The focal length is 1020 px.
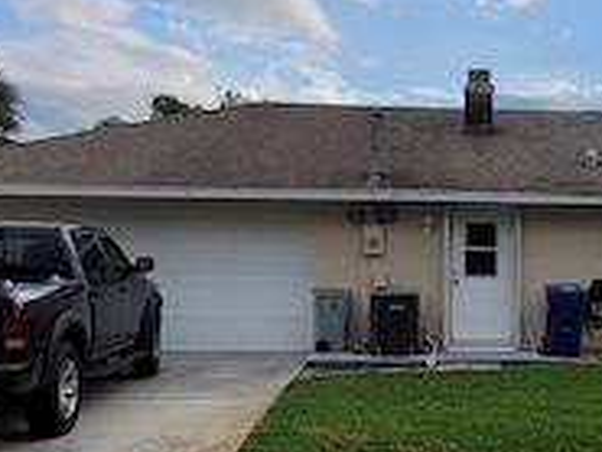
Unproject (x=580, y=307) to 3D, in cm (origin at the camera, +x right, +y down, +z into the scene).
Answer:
(356, 102, 1270)

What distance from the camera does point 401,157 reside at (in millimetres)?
14842

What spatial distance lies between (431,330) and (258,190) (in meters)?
2.86

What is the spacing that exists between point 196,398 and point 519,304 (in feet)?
16.2

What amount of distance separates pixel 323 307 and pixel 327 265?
67 centimetres

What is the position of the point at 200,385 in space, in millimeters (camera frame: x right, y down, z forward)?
(-996, 1692, 11286)

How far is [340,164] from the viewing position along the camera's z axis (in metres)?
14.6

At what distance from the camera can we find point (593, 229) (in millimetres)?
13340

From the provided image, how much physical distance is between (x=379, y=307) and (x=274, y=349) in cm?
186

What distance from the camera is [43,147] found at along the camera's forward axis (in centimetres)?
1539

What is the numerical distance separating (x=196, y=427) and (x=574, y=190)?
641 centimetres

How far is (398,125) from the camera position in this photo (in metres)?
16.6

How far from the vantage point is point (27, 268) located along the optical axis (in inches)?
393

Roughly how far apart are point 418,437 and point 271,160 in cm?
713

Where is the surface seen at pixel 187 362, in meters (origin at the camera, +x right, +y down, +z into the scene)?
(-1.31, 1.70, 13.22)

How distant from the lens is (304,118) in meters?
17.0

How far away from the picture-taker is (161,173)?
1409cm

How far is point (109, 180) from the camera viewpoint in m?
13.9
